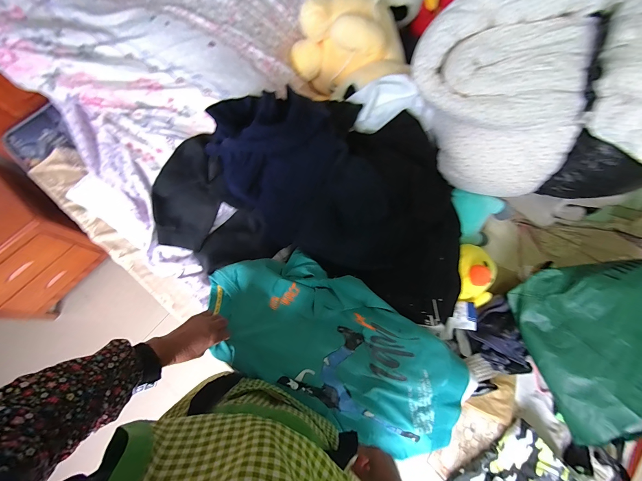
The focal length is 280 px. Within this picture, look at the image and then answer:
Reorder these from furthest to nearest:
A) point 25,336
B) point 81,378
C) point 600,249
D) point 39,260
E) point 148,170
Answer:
point 25,336 → point 39,260 → point 600,249 → point 148,170 → point 81,378

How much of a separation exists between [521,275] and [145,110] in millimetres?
1068

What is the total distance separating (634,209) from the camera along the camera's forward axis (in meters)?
0.835

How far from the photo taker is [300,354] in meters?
0.700

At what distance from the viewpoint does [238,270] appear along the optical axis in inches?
26.16

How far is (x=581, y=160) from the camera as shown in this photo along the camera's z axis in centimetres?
57.1

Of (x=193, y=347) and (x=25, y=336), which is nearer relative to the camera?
(x=193, y=347)

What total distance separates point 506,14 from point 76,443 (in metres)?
0.927

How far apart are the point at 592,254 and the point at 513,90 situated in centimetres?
55.7

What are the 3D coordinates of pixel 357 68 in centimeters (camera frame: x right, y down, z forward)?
(9.9, -46.1, 75.2)

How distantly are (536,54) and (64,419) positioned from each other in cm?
88.7

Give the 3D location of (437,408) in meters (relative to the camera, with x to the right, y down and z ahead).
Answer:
(0.258, 0.372, 0.620)

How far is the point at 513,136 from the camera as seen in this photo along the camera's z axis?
0.571m

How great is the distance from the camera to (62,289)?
3.726 ft

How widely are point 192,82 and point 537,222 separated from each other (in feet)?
3.225

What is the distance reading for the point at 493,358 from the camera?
0.657 metres

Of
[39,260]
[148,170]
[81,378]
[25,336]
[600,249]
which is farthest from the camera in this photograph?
[25,336]

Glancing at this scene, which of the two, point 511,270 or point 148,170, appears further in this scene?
point 511,270

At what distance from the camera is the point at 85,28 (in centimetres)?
70.4

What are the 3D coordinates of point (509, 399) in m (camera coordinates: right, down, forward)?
(0.446, 0.376, 0.664)

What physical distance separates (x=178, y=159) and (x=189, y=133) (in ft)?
0.244

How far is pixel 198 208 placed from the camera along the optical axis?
28.69 inches

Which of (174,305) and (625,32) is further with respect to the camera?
(174,305)
